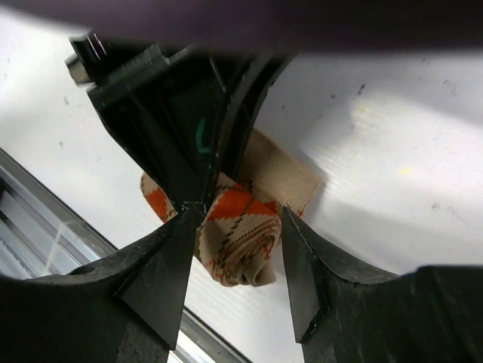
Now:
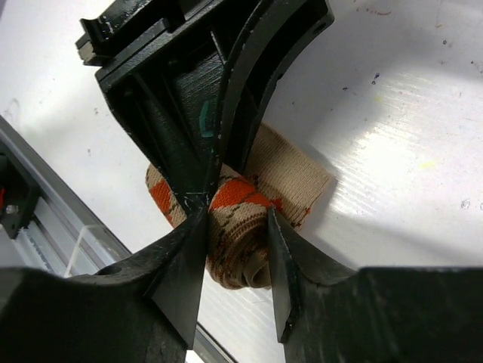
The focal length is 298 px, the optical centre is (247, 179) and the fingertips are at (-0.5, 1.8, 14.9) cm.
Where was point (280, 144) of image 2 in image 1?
[273, 151]
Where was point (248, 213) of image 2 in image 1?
[252, 224]
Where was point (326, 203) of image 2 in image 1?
[316, 204]
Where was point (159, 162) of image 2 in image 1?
[154, 173]
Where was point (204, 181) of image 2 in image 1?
[201, 192]
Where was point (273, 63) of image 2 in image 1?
[267, 76]
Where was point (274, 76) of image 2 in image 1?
[267, 85]
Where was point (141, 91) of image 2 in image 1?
[136, 108]
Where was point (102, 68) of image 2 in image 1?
[95, 88]
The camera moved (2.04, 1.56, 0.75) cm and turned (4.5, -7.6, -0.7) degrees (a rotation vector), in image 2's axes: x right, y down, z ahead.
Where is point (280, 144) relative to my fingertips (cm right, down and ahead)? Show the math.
Same point in image 1: (273, 151)
Lens distortion: small
Without the rotation = (273, 151) rotated by (-4.5, 7.6, 0.7) degrees = (314, 175)
Shift in x = 314 - 280 = 34 px
Pixels from centre = 314 - 247 = 67 px
Depth = (focal length · move right - pixels from centre · move ahead) / shift = (298 · 2.04 - 67 · 0.75) / 34 = (607.92 - 50.25) / 34 = 557.67 / 34 = 16.4 cm
Right of the camera = (x - centre x) · depth / focal length = (280 - 247) · 16.4 / 298 = 1.8 cm
Down from the camera = (y - centre y) · depth / focal length = (144 - 179) · 16.4 / 298 = -1.9 cm
Offset = (right, down, depth) - fingertips = (1.8, -1.9, 16.4) - (-0.5, 1.8, 14.9) = (2.3, -3.7, 1.5) cm
Between the fingers? no
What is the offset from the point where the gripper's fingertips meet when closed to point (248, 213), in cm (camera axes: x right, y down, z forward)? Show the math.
Same point in image 1: (252, 224)
Lens distortion: small
Without the rotation = (252, 224) rotated by (-4.5, 7.6, 0.7) degrees = (292, 249)
Shift in x = 292 - 248 = 44 px
Pixels from centre = 292 - 247 = 45 px
Depth = (focal length · move right - pixels from centre · move ahead) / shift = (298 · 2.04 - 45 · 0.75) / 44 = (607.92 - 33.75) / 44 = 574.17 / 44 = 13.0 cm
Right of the camera = (x - centre x) · depth / focal length = (248 - 247) · 13.0 / 298 = 0.0 cm
Down from the camera = (y - centre y) · depth / focal length = (213 - 179) · 13.0 / 298 = 1.5 cm
Offset = (right, down, depth) - fingertips = (0.0, 1.5, 13.0) - (-0.5, 1.8, 14.9) = (0.5, -0.3, -1.9) cm
Between the fingers? maybe
